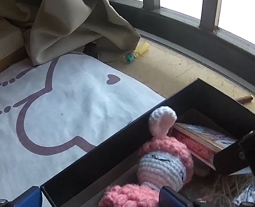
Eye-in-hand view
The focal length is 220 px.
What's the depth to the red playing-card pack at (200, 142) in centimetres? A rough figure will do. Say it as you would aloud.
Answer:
nineteen centimetres
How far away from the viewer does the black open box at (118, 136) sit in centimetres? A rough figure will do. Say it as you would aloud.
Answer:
eighteen centimetres
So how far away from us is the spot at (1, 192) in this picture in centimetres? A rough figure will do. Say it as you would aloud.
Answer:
twenty centimetres
